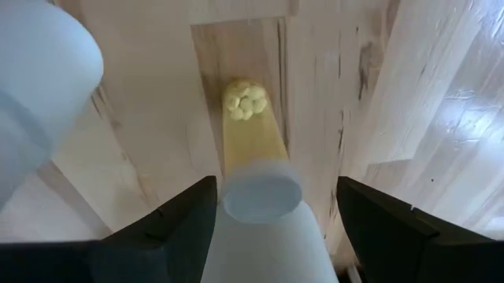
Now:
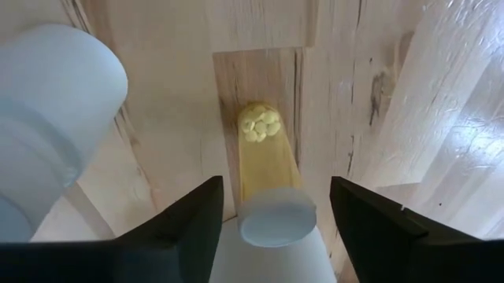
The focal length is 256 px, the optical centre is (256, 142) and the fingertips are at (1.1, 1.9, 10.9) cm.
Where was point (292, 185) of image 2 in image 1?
[275, 159]
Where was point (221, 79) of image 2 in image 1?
[202, 54]
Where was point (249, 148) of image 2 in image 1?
[233, 125]
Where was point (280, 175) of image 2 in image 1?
[267, 153]
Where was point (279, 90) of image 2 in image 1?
[264, 64]
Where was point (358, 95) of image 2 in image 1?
[346, 68]
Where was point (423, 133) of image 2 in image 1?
[413, 106]
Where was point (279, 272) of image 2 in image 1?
[272, 251]
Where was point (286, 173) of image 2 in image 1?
[273, 151]
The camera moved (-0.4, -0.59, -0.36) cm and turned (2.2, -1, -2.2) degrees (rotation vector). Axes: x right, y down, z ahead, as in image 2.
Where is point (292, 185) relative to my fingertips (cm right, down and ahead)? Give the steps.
Match in image 1: (275, 159)
Lens distortion: small
Without the rotation = (275, 159) rotated by (-2.2, 1, 2.2) degrees = (279, 170)
Parallax in y = 170 − 185 = -15 px
Pixels from centre = 170 − 142 = 28 px
Depth = (focal length × move down − pixels from centre × move ahead) ÷ parallax = (256 × (-0.59) − 28 × (-0.36)) ÷ (-15) = (-151.04 − (-10.08)) ÷ (-15) = -140.96 ÷ (-15) = 9.4 cm
Right of the camera = (x − centre x) × depth ÷ focal length = (292 − 256) × 9.4 ÷ 256 = 1.3 cm
Down from the camera = (y − centre y) × depth ÷ focal length = (185 − 142) × 9.4 ÷ 256 = 1.6 cm
From the fingertips = (right, down, depth) − fingertips = (1.3, 1.6, 9.4) − (1.1, 1.9, 10.9) = (0.2, -0.3, -1.5) cm
Between the fingers? yes
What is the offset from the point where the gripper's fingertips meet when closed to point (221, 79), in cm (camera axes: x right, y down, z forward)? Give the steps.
Match in image 1: (202, 54)
Lens distortion: small
Without the rotation = (202, 54) rotated by (-2.2, 1, 2.2) degrees = (210, 63)
Parallax in y = 63 − 79 = -16 px
Pixels from centre = 63 − 142 = -79 px
Depth = (focal length × move down − pixels from centre × move ahead) ÷ parallax = (256 × (-0.59) − (-79) × (-0.36)) ÷ (-16) = (-151.04 − 28.44) ÷ (-16) = -179.48 ÷ (-16) = 11.2 cm
Right of the camera = (x − centre x) × depth ÷ focal length = (221 − 256) × 11.2 ÷ 256 = -1.5 cm
Down from the camera = (y − centre y) × depth ÷ focal length = (79 − 142) × 11.2 ÷ 256 = -2.8 cm
From the fingertips = (right, down, depth) − fingertips = (-1.5, -2.8, 11.2) − (1.1, 1.9, 10.9) = (-2.6, -4.7, 0.3) cm
Between the fingers? no
